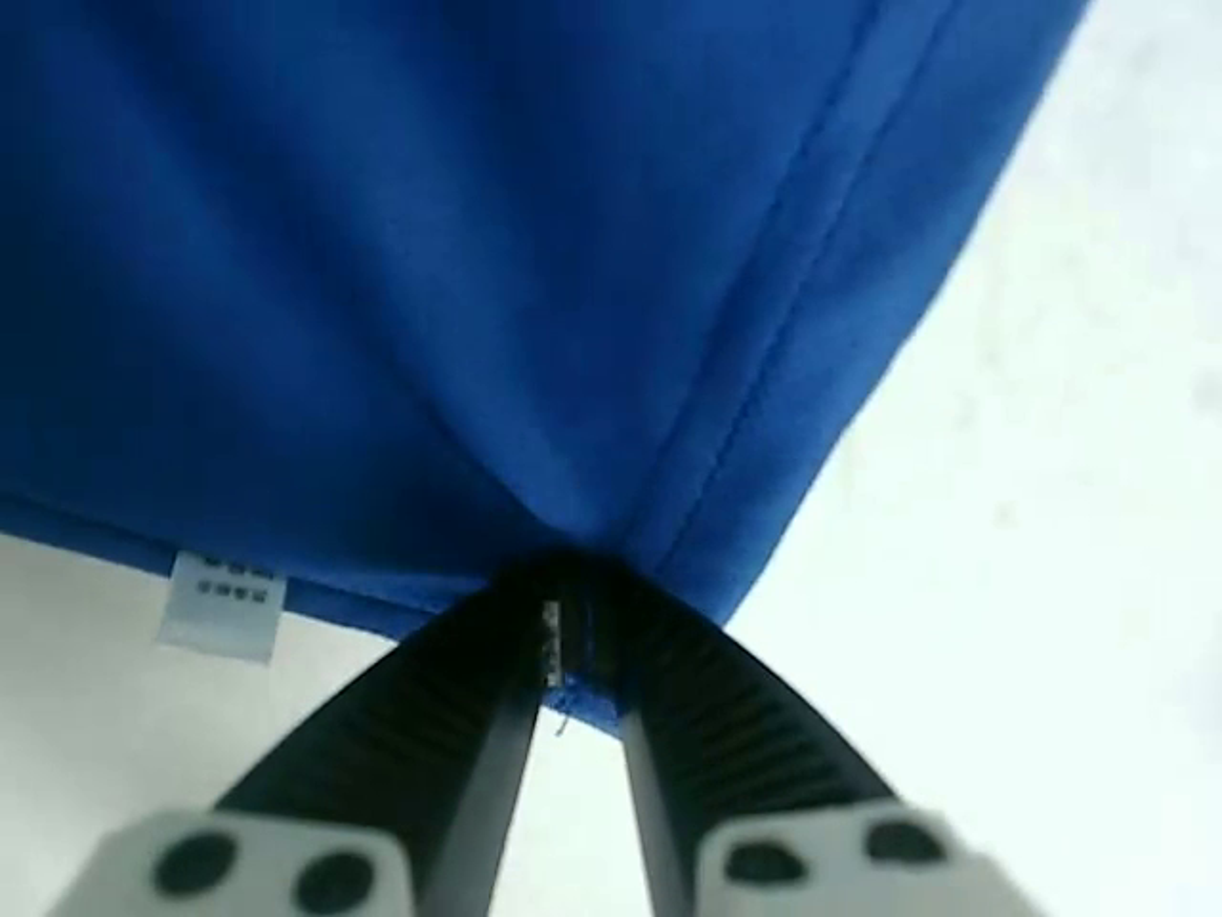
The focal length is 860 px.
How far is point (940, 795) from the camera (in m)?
0.161
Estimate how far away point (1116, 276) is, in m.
0.112
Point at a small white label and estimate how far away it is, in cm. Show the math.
Pixel: (226, 602)
Edges: (212, 653), (233, 566)
Size in pixels = sqrt((233 - 212)^2 + (653 - 566)^2) = 89 px
Real size: about 1.4 cm
Distance from the camera = focal length * real size / size in pixels = 860 * 1.4 / 89 = 13.5 cm
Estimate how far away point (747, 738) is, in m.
0.092
